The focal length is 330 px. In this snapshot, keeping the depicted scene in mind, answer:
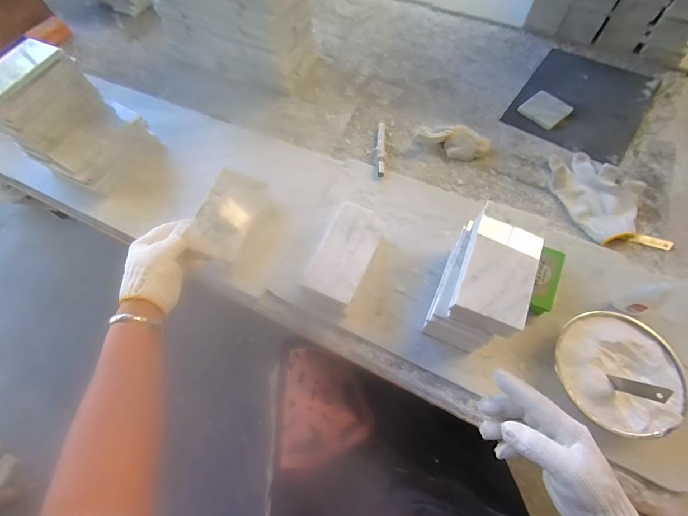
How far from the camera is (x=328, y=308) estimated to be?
19.87 inches

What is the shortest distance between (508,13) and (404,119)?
0.394 meters

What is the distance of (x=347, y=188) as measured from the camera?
60.8cm

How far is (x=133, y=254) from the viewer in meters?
0.410

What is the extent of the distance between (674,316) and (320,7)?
1000 millimetres

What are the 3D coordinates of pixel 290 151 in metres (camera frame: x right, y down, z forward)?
(-0.107, -0.213, 0.667)

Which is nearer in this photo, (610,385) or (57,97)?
(610,385)

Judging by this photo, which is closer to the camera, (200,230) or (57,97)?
(200,230)

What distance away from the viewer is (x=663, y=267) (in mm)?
546

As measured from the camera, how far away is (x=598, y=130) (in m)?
0.649

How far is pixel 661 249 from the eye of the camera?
558mm

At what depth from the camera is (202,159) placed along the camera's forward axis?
2.241 feet

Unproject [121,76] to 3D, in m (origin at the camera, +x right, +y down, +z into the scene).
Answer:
(-0.532, -0.434, 0.793)

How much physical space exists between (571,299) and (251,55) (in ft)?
2.450

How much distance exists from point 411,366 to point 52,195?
74.1 cm

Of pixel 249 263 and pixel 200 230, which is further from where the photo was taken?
pixel 249 263

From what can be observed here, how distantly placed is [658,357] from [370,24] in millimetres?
897

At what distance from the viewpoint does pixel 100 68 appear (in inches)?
31.60

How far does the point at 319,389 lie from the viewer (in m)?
0.594

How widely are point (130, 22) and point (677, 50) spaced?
126.8 cm

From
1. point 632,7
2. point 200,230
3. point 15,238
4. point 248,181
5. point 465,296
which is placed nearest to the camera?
point 465,296

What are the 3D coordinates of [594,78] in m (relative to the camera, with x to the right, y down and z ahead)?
(0.521, -0.373, 0.691)

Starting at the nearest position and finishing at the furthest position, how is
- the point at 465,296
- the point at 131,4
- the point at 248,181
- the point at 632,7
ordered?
the point at 465,296 → the point at 248,181 → the point at 632,7 → the point at 131,4
